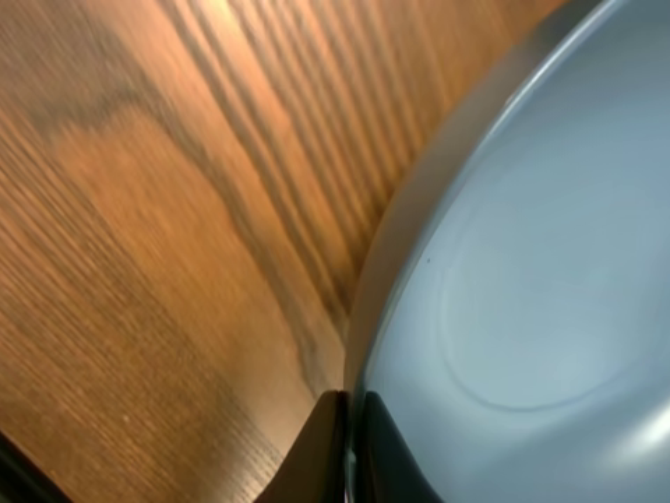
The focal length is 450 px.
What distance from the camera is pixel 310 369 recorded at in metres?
0.197

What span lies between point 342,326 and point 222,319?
5.0cm

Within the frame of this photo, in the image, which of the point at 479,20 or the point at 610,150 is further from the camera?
the point at 479,20

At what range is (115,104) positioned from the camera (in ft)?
0.530

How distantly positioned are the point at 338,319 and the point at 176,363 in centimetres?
6.9

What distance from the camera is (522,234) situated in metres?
0.112

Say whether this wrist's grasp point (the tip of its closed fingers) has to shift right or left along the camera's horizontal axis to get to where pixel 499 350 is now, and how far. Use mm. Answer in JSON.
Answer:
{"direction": "right", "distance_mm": 42}

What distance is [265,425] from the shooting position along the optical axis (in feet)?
0.658

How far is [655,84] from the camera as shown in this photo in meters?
0.099

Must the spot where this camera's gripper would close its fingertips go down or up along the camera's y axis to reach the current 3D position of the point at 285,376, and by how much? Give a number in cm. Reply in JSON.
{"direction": "down", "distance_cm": 2.0}

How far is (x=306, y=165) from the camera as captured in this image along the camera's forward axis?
0.176 metres

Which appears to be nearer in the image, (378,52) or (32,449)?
(378,52)

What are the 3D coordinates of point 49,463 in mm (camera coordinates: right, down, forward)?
(-118, 88, 191)

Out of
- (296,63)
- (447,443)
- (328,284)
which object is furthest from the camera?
(328,284)

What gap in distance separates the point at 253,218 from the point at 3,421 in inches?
5.05

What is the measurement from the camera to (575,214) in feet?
0.368

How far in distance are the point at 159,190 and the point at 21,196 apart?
47 mm

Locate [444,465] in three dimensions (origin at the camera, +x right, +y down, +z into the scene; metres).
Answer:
(0.031, 0.061, 0.126)

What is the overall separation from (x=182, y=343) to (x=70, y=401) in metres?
0.050

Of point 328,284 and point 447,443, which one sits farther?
point 328,284

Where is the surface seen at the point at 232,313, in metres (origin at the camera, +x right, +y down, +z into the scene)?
(-0.041, 0.025, 0.186)

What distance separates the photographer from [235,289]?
0.184 meters

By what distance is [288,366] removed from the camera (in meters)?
0.195

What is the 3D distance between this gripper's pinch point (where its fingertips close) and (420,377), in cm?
3.1

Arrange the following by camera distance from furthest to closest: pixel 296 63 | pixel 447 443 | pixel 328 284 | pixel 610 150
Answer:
pixel 328 284 > pixel 296 63 > pixel 447 443 > pixel 610 150

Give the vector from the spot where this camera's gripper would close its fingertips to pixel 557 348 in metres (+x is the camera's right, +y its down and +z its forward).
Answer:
(0.061, -0.006, 0.032)

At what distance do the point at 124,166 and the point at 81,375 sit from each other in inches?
3.36
